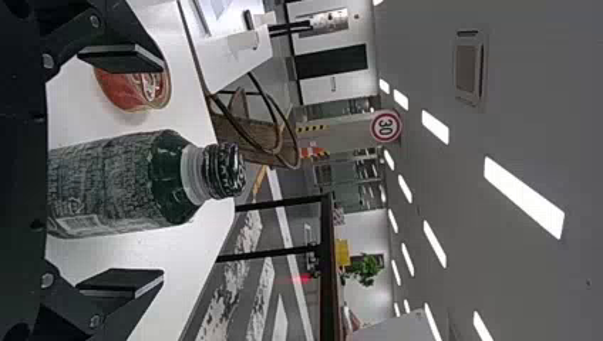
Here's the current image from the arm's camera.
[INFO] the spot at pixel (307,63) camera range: 25 feet
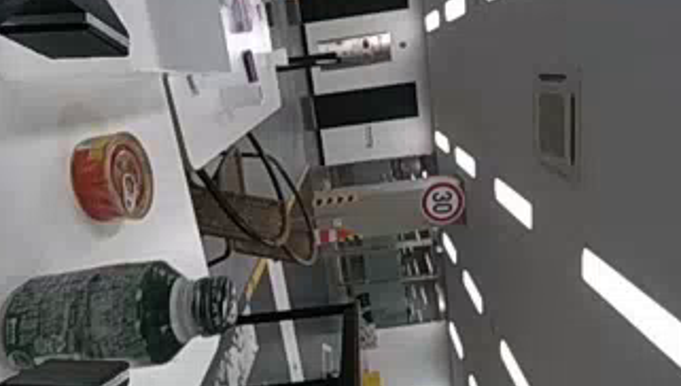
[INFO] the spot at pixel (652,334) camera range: 9 feet
